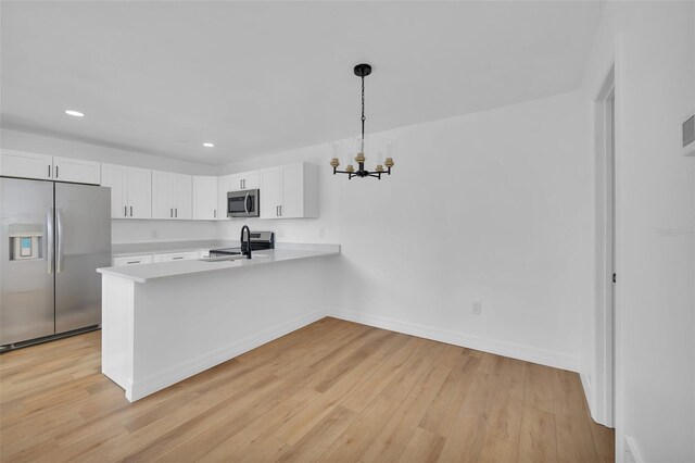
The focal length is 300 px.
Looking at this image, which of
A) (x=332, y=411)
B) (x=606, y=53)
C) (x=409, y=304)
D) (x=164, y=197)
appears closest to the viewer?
(x=606, y=53)

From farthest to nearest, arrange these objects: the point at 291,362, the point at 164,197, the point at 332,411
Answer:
the point at 164,197, the point at 291,362, the point at 332,411

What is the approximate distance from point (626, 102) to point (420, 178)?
6.81ft

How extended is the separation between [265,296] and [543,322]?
2.67 m

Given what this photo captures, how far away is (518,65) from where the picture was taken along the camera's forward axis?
216 centimetres

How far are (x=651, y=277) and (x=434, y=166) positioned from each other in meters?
2.31

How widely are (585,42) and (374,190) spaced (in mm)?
2238

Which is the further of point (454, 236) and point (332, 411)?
point (454, 236)

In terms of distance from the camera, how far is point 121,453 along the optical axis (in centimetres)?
162

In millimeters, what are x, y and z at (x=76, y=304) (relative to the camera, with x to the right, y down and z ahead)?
(-3064, 829, 3404)

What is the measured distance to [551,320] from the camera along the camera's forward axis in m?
2.67

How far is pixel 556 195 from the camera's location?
103 inches

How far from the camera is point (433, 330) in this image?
3.25 meters

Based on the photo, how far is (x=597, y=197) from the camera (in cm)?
196

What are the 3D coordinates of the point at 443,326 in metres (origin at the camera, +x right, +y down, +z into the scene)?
(1.02, 1.01, 3.20)

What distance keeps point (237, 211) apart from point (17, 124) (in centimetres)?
251

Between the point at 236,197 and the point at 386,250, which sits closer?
the point at 386,250

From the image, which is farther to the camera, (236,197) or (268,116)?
(236,197)

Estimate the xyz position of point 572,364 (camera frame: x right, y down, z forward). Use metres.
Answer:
(1.92, 1.13, 2.57)

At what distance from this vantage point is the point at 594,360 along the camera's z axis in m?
1.93

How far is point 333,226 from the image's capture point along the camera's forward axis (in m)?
4.05

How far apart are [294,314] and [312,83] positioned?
2483 millimetres

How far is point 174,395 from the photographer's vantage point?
220 centimetres
